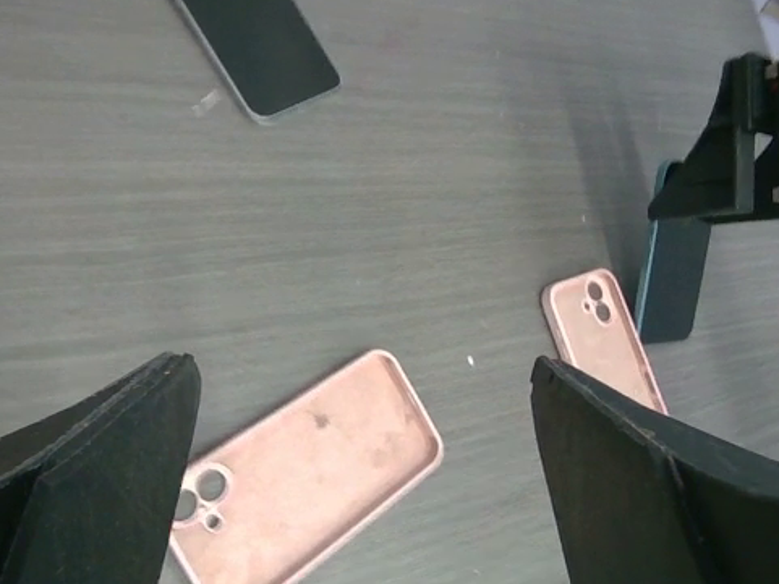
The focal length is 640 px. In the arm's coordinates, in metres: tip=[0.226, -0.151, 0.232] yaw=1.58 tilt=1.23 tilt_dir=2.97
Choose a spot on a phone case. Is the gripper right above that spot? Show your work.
Phone case: at (287, 490)
Going straight down, the gripper lands at: (181, 443)
Error right in the image ≈ 0.060 m
Error up in the image ≈ -0.025 m
Image right, in the arm's axes = (cos(yaw), sin(yaw)) = (cos(1.58), sin(1.58)) = (-0.009, 1.000)
Image up, in the arm's axes = (-sin(yaw), cos(yaw)) = (-1.000, -0.009)
Move = error right · image right + error up · image up = 0.060 · (-0.009, 1.000) + (-0.025) · (-1.000, -0.009) = (0.024, 0.060) m
Target = tip + move = (0.226, -0.151) + (0.024, 0.060) = (0.250, -0.091) m
Distance to move = √(0.024² + 0.060²) = 0.065 m
Lined up (within 0.02 m)? 0.065 ≥ 0.02, so no
